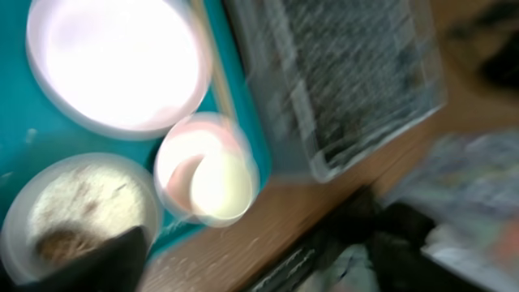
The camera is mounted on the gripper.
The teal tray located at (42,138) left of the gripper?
yep
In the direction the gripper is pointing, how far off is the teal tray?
Around 0.158 metres forward.
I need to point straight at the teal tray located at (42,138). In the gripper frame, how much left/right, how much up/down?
It's 0.209 metres left and 0.031 metres down.
